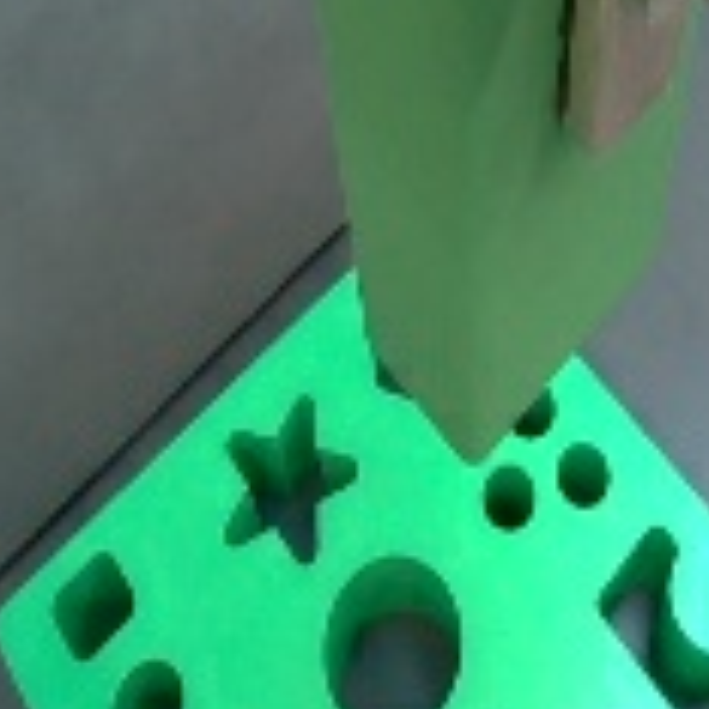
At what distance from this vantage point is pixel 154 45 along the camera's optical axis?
16.77 inches

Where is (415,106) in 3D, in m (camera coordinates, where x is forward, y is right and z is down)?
(0.135, 0.009, -0.027)

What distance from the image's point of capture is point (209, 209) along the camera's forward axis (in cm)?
45.8

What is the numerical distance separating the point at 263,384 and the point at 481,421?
24.1 cm

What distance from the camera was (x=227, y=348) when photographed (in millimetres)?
485

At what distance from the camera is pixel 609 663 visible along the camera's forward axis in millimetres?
354

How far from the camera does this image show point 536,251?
0.161 meters

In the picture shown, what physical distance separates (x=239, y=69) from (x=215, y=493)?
149 mm

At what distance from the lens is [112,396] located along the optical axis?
1.496 ft

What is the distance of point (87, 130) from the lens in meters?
0.421

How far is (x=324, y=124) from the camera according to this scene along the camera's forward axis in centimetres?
47.8

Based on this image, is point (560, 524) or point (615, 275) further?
point (560, 524)

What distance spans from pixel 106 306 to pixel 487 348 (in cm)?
30.8

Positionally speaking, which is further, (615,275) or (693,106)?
(693,106)

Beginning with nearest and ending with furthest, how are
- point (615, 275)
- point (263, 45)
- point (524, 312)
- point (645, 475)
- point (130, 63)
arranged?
point (524, 312), point (615, 275), point (645, 475), point (130, 63), point (263, 45)

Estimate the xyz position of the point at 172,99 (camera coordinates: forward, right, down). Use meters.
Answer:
(0.437, -0.081, -0.087)

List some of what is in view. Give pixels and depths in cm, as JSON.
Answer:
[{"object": "tall green block", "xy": [493, 112], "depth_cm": 13.0}]
